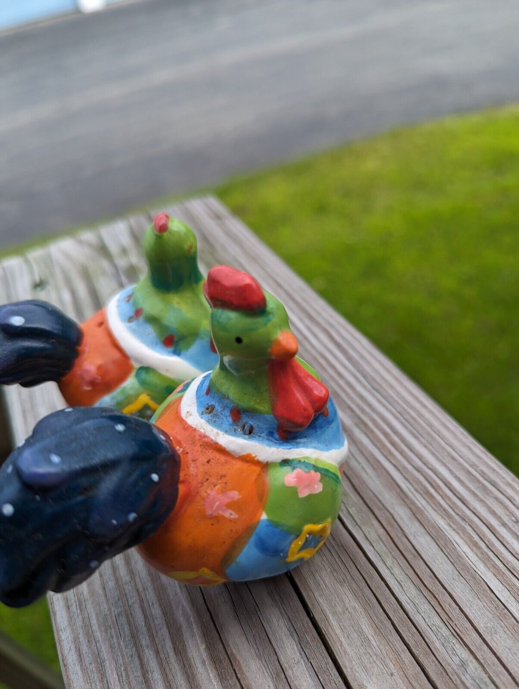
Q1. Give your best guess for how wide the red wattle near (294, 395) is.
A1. 1.6cm

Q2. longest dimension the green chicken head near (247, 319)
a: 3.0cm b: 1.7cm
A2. a

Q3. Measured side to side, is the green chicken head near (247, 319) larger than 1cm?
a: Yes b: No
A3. a

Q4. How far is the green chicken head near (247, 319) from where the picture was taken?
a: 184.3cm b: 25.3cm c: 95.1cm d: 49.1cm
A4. b

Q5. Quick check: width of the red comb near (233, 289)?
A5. 1.1cm

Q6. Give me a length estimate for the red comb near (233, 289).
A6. 1.7cm

